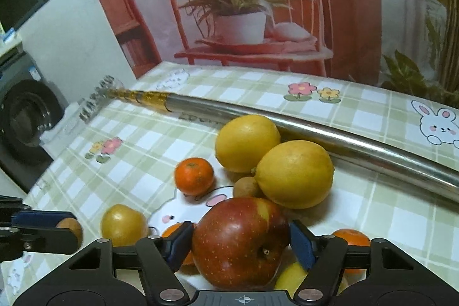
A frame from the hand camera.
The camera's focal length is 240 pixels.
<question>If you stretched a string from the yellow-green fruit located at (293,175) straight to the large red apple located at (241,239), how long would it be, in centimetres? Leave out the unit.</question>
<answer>7.0</answer>
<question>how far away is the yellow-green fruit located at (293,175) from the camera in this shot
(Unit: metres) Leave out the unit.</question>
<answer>0.167</answer>
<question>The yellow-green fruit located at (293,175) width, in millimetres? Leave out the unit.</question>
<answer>58</answer>
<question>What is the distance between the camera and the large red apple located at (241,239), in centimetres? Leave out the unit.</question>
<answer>11.7</answer>
